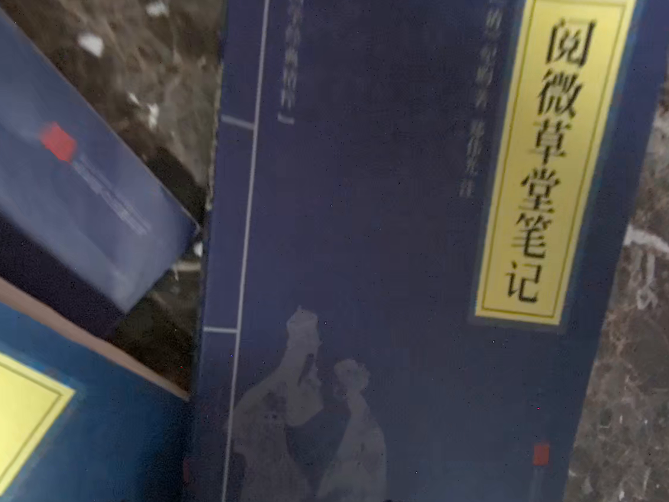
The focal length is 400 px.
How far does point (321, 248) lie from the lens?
111 mm

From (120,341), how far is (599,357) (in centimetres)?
17.6

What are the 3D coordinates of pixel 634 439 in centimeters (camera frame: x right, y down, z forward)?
(11.9, 7.3, 18.3)

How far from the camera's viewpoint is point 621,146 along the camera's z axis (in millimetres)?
147

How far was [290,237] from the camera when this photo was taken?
0.351ft

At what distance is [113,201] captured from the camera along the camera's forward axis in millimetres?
90

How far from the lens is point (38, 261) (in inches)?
3.28

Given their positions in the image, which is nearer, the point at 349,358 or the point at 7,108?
the point at 7,108

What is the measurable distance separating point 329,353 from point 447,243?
0.048 metres

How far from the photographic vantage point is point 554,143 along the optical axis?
0.468 feet

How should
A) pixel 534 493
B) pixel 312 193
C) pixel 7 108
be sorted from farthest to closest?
pixel 534 493 > pixel 312 193 > pixel 7 108

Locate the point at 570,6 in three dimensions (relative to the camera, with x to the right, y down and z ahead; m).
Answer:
(0.066, -0.066, 0.142)

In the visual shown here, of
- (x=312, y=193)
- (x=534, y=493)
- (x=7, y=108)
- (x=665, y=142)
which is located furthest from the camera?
(x=665, y=142)

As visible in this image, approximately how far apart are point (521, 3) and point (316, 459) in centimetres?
13.7

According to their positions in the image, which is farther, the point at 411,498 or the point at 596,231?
the point at 596,231

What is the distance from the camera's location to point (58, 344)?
77mm

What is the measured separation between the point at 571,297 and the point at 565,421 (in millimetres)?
40

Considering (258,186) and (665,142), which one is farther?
(665,142)

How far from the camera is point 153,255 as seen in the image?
0.313 ft

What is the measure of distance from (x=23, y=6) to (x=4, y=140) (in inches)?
1.50

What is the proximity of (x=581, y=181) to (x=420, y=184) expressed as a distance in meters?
0.054

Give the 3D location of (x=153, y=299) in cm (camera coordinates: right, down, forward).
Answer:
(-5.2, 1.3, 10.5)

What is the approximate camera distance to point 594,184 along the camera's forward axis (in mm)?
146
